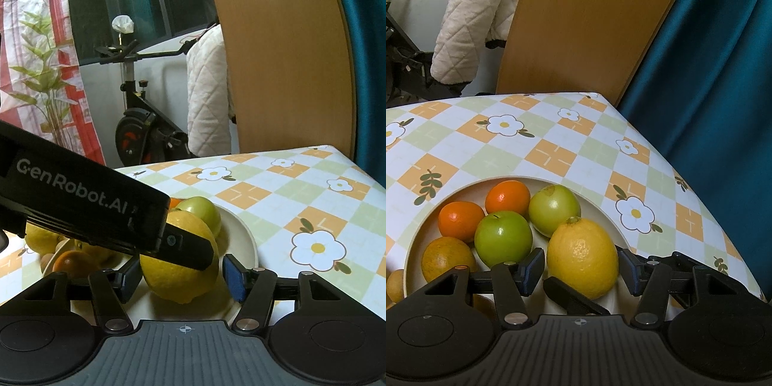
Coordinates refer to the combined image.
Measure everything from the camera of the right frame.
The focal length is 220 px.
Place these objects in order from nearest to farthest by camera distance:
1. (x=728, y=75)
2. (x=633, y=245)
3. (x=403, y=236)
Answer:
1. (x=403, y=236)
2. (x=633, y=245)
3. (x=728, y=75)

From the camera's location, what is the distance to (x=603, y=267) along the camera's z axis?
140 millimetres

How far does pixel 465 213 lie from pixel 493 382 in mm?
146

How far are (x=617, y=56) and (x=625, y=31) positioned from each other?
0.219 ft

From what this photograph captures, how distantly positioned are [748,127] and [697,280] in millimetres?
399

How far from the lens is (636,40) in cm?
40.4

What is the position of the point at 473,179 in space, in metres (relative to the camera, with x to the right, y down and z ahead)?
(-0.114, -0.015, 0.223)

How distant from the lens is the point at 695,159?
1.437 feet

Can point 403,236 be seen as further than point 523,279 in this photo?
Yes

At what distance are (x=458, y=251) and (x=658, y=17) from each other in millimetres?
548

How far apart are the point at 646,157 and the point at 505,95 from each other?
274 mm

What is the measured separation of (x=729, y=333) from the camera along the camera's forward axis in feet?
0.140

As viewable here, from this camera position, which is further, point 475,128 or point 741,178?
point 741,178

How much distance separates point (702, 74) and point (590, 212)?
1.336 ft

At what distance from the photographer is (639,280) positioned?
0.104 metres

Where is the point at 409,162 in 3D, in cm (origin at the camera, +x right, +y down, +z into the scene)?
(-20.1, -3.8, 20.4)

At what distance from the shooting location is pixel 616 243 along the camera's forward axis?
0.206m

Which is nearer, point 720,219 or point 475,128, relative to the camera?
point 475,128

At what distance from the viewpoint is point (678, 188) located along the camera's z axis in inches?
13.70

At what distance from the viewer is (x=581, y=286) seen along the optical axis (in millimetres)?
137

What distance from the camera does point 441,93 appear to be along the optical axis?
0.742 m

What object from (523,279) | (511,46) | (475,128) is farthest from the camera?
(511,46)

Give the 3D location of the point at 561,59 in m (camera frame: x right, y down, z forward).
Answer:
(-0.041, -0.308, 0.446)
